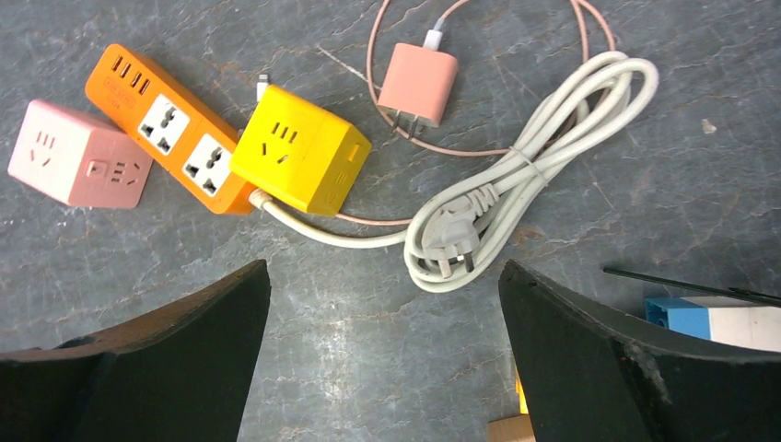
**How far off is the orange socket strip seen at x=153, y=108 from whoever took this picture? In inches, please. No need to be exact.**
11in

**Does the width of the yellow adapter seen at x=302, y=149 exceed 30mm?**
yes

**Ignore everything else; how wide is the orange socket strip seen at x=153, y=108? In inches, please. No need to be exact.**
2in

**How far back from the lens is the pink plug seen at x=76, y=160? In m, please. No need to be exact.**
0.27m

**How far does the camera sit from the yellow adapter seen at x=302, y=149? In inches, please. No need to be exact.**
9in

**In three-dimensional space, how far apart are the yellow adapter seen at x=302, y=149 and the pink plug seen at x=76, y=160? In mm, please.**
168mm

